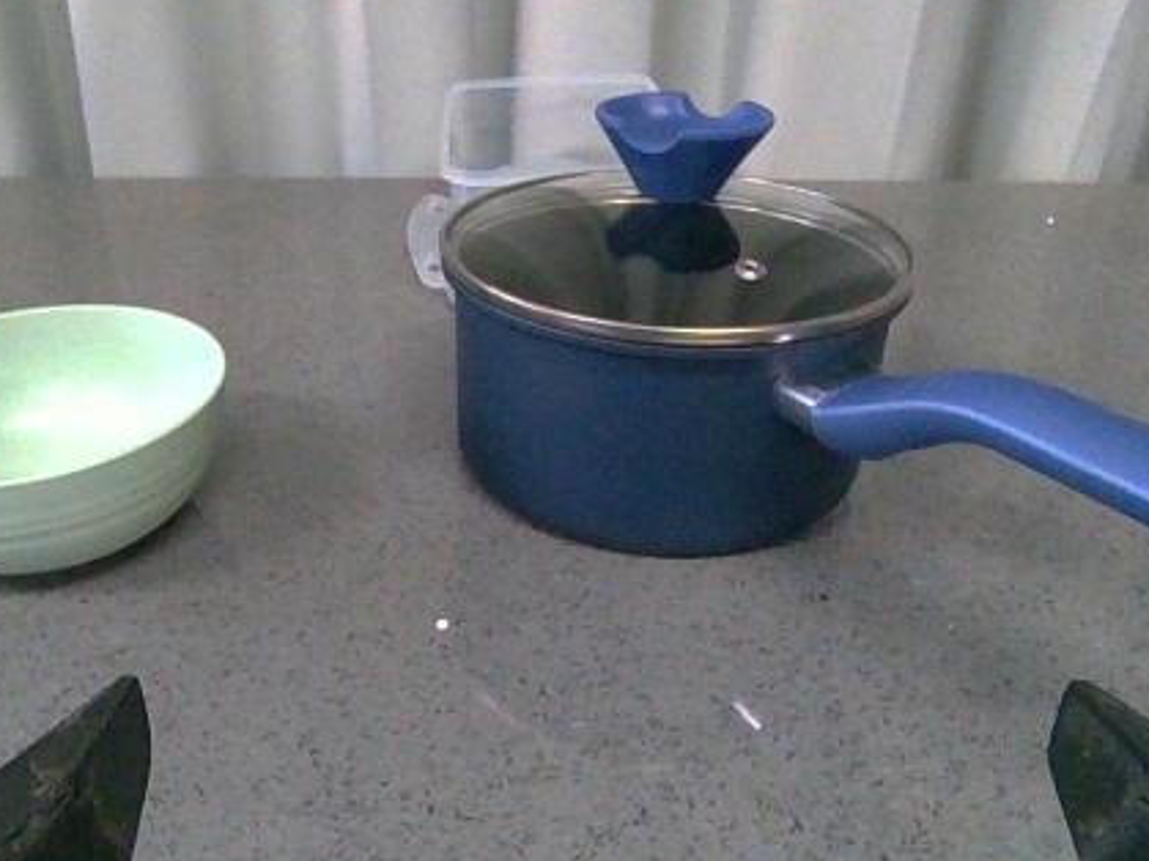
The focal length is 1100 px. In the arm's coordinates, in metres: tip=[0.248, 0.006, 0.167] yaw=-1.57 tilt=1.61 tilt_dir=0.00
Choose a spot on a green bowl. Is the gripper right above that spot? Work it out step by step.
Green bowl: pixel (26, 431)
Spot straight below the gripper: below the picture
Offset right in the picture ≈ -0.197 m
Offset up in the picture ≈ 0.313 m
Picture right, in the arm's axes = (cos(yaw), sin(yaw)) = (cos(-1.57), sin(-1.57)) = (0.001, -1.000)
Picture up, in the arm's axes = (-sin(yaw), cos(yaw)) = (1.000, 0.001)
Move = offset right × picture right + offset up × picture up = -0.197 × (0.001, -1.000) + 0.313 × (1.000, 0.001) = (0.313, 0.197) m
Goal = tip + move = (0.248, 0.006) + (0.313, 0.197) = (0.561, 0.203) m
Length of the move = √(0.313² + 0.197²) = 0.370 m
Lined up (within 0.02 m)? 0.370 ≥ 0.02, so no
